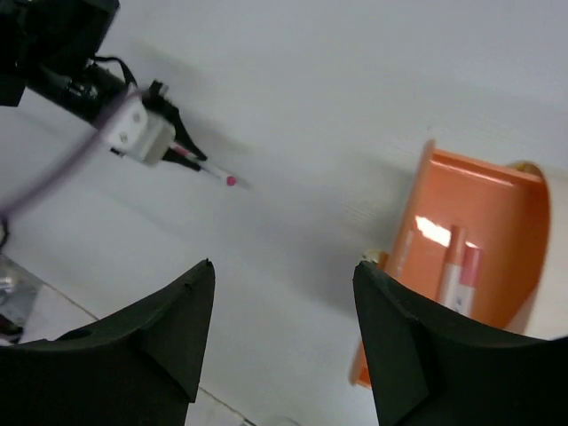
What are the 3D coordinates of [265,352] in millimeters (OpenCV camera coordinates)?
(-35, 194, 499)

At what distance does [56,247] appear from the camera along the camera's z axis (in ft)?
1.940

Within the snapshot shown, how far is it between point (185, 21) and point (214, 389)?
1.848 feet

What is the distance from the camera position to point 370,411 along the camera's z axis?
46.2cm

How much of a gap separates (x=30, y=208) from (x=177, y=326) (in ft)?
2.177

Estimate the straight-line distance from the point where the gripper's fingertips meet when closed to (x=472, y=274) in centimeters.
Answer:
18.5

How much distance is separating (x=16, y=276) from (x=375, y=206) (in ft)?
2.021

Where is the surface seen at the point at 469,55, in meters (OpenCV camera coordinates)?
(0.228, -0.206, 0.439)

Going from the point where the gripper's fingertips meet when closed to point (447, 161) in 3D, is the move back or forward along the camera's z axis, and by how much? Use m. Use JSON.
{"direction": "forward", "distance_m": 0.115}

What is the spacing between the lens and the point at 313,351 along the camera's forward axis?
483mm

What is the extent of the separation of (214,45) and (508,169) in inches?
17.72

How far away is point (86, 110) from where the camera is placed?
32.7 cm

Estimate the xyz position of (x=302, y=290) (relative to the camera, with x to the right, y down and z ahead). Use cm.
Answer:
(1.6, 10.2, 48.8)

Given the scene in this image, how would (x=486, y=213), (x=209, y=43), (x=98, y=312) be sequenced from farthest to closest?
(x=98, y=312), (x=209, y=43), (x=486, y=213)

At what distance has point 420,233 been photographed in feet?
0.922

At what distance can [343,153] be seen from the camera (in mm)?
477

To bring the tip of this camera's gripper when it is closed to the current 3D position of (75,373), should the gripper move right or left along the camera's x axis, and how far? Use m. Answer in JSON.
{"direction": "left", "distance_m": 0.029}

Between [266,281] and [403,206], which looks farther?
[266,281]

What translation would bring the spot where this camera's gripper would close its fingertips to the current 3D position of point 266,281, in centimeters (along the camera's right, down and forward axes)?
(-3.1, 7.0, 35.1)

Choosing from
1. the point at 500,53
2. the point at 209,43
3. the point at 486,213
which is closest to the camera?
the point at 486,213

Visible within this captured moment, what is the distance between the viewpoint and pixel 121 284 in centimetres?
55.9

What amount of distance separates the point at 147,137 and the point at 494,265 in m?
0.297

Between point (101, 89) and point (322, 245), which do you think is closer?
point (101, 89)

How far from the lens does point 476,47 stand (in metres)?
0.438

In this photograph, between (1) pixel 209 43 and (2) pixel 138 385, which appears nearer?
(2) pixel 138 385

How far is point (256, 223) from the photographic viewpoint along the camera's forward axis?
505mm

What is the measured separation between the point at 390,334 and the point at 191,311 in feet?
0.202
